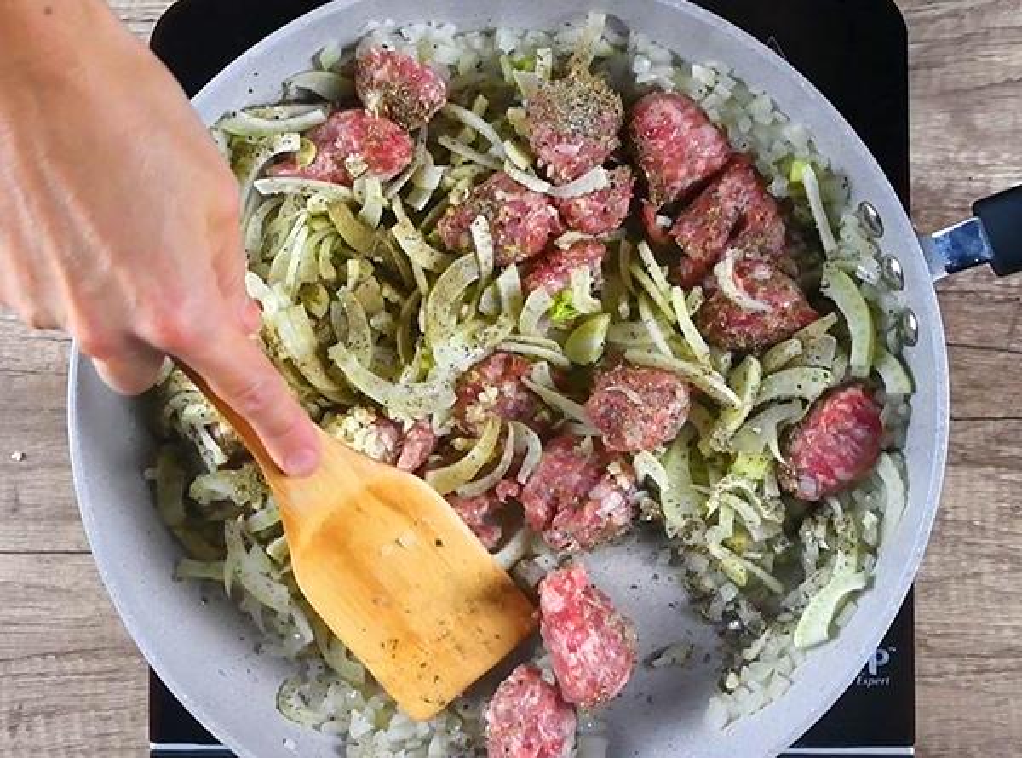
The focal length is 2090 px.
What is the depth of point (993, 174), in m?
0.728
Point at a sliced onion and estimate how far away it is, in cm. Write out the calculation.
Position in the image: (392, 390)
Opposite edges: (331, 358), (447, 407)
Size in the image = √((447 − 331)² + (407 − 358)²) = 126 px
Actual size ≈ 4.3 cm
Depth = focal length × actual size / size in the image = 2090 × 4.3 / 126 = 71.3 cm
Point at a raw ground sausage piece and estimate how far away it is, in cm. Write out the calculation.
Position in the image: (353, 149)
Opposite edges: (269, 169), (411, 138)
Size in the image = √((411 − 269)² + (169 − 138)²) = 145 px
Actual size ≈ 4.9 cm
Depth = focal length × actual size / size in the image = 2090 × 4.9 / 145 = 70.6 cm
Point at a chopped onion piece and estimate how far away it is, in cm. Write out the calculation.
Position in the image: (271, 123)
Opposite edges: (217, 126), (326, 118)
Size in the image = √((326 − 217)² + (126 − 118)²) = 109 px
Actual size ≈ 3.7 cm
Depth = focal length × actual size / size in the image = 2090 × 3.7 / 109 = 70.9 cm
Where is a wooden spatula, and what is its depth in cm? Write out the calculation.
Position in the image: (392, 571)
Opposite edges: (184, 367), (484, 673)
Size in the image = √((484 − 184)² + (673 − 367)²) = 429 px
Actual size ≈ 14.6 cm
Depth = focal length × actual size / size in the image = 2090 × 14.6 / 429 = 71.1 cm
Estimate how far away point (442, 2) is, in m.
0.701
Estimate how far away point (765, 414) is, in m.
0.714
